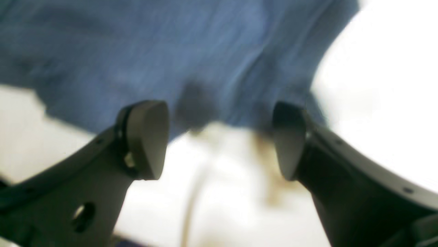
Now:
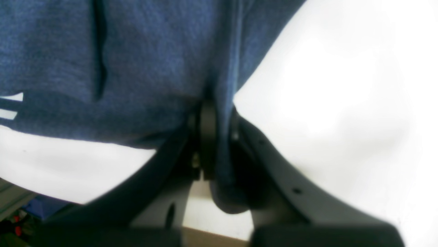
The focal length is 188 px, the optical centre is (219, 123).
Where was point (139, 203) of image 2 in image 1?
on the gripper
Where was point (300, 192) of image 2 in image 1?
on the gripper
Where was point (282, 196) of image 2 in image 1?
on the gripper
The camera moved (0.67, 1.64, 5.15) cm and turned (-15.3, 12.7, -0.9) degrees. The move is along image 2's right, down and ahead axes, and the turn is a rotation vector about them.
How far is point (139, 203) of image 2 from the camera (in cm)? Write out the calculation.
Match in image 1: it moves with the camera, so can't triangulate
Depth ≈ 5.2 cm
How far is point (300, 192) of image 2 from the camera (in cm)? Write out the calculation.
Match in image 1: it moves with the camera, so can't triangulate
Depth ≈ 5.7 cm
